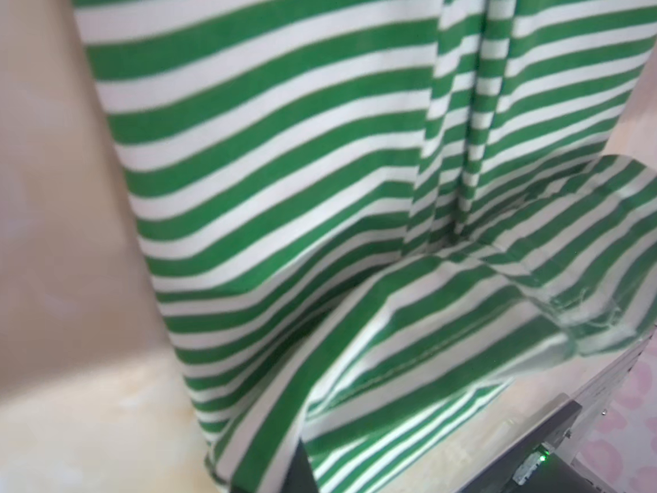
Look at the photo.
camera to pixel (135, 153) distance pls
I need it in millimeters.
60 mm

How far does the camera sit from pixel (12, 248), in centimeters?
6.3 cm

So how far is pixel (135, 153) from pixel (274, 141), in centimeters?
2.6 cm

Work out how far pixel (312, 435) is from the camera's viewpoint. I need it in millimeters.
91 mm

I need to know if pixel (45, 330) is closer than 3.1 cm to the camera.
No

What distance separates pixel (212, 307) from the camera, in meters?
0.083 m

